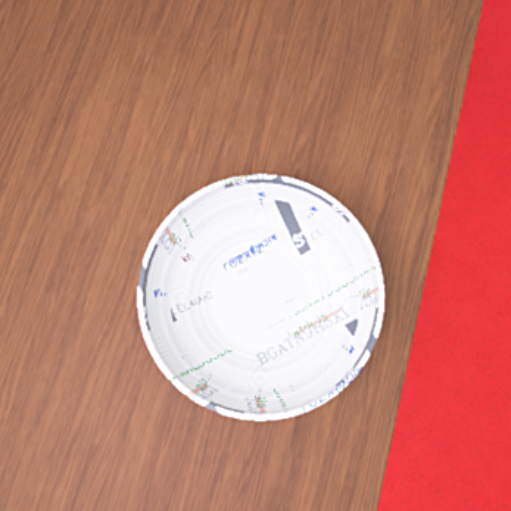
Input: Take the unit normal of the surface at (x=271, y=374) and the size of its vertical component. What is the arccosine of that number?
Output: 38 degrees
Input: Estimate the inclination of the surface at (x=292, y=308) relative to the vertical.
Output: 90 degrees
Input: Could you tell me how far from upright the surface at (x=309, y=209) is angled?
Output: 35 degrees
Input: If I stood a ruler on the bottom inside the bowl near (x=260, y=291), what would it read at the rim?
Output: 70 mm
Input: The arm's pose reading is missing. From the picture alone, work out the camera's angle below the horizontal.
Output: 79 degrees
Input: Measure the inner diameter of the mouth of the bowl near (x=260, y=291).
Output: 238 mm
